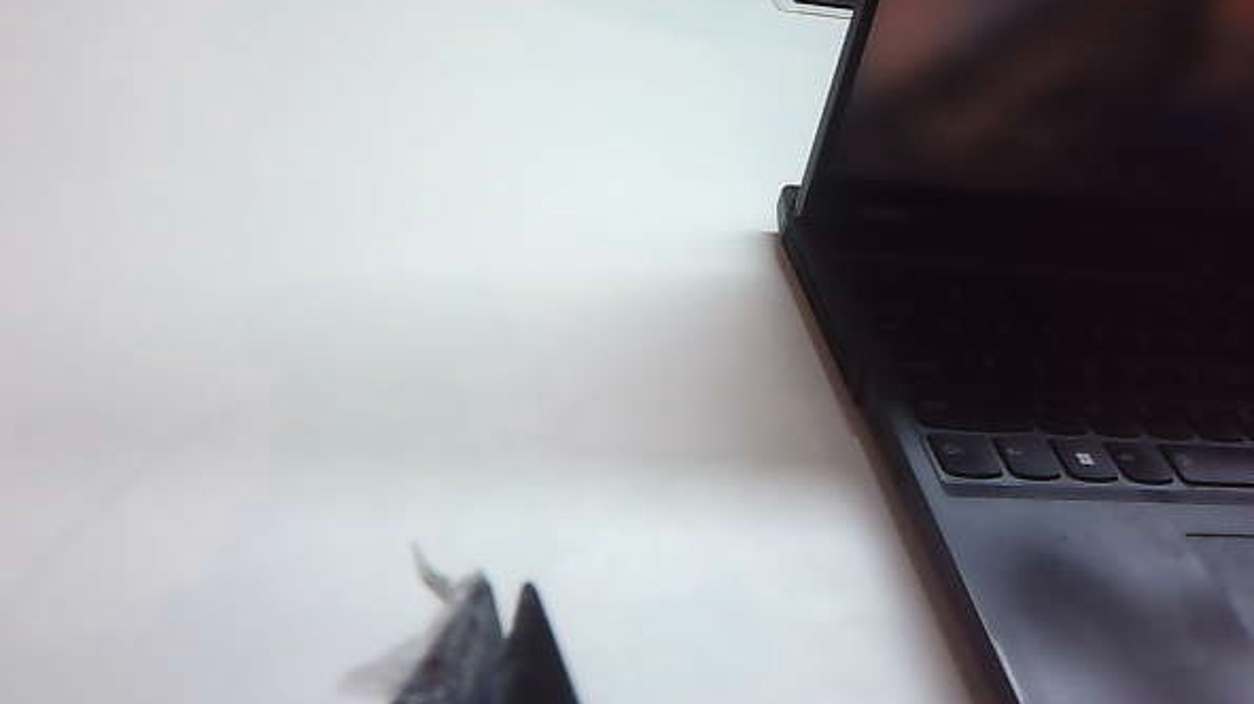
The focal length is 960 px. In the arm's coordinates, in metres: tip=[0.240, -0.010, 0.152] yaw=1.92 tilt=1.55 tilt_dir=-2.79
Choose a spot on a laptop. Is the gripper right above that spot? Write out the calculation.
Laptop: pixel (1015, 221)
Going straight down, the gripper lands: below the image
Error right in the image: about 0.193 m
Error up in the image: about 0.287 m
Image right, in the arm's axes = (cos(yaw), sin(yaw)) = (cos(1.92), sin(1.92)) = (-0.342, 0.940)
Image up, in the arm's axes = (-sin(yaw), cos(yaw)) = (-0.940, -0.342)
Move = error right * image right + error up * image up = 0.193 * (-0.342, 0.940) + 0.287 * (-0.940, -0.342) = (-0.336, 0.083) m
New position = tip + move = (0.240, -0.010) + (-0.336, 0.083) = (-0.096, 0.073) m
Length of the move = sqrt((-0.336)^2 + 0.083^2) = 0.346 m
Lined up (within 0.02 m)? 0.346 >= 0.02, so no
